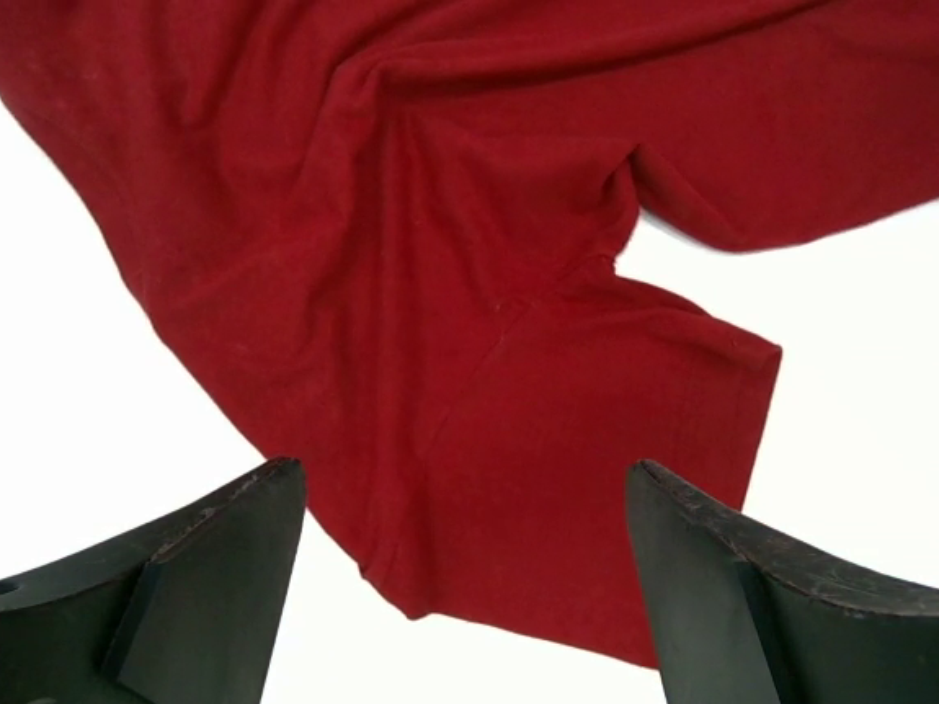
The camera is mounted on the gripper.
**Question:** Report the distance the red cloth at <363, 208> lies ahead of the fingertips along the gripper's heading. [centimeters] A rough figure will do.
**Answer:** 19 cm.

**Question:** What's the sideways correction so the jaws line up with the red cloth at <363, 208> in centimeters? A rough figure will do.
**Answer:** Left: 6 cm.

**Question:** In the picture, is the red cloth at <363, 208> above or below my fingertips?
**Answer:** Above.

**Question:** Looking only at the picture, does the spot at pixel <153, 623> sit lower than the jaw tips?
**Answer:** Yes.

